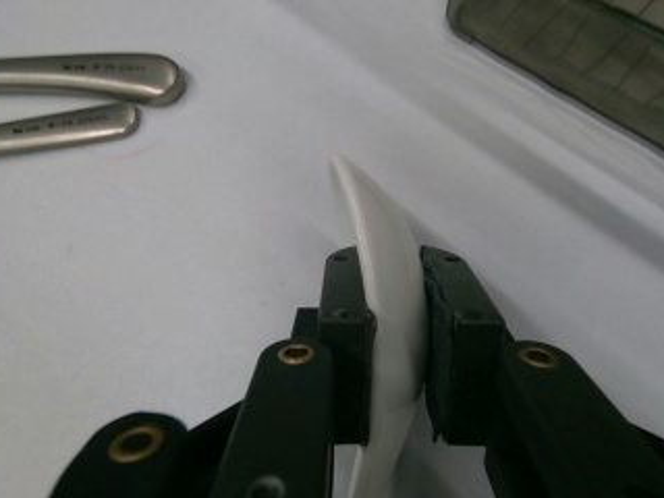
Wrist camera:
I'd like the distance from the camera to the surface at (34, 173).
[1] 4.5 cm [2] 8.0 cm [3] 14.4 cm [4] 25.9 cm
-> 3
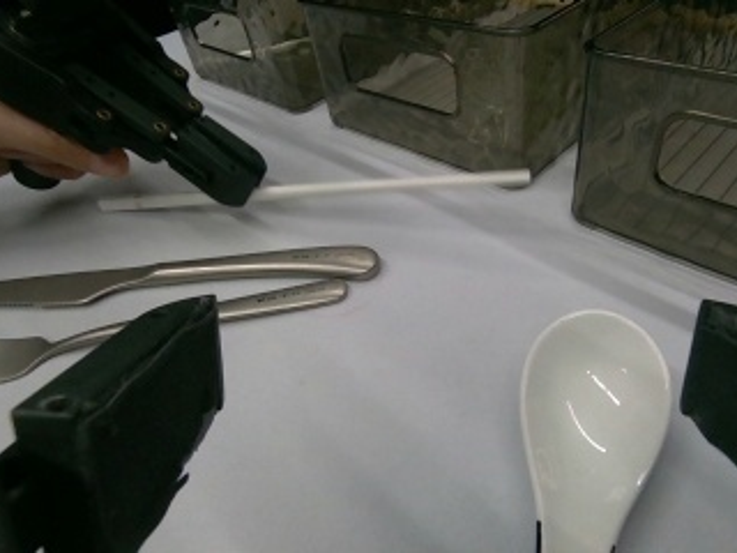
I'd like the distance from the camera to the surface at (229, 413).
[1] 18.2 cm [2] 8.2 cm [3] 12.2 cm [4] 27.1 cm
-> 1
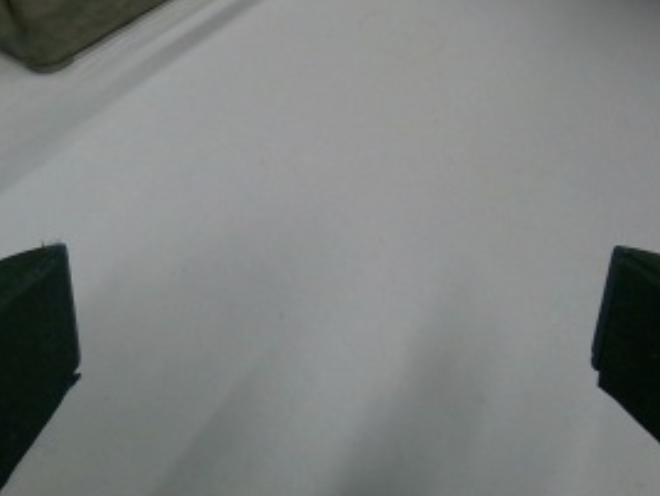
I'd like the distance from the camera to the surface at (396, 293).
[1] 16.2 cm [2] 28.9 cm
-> 1
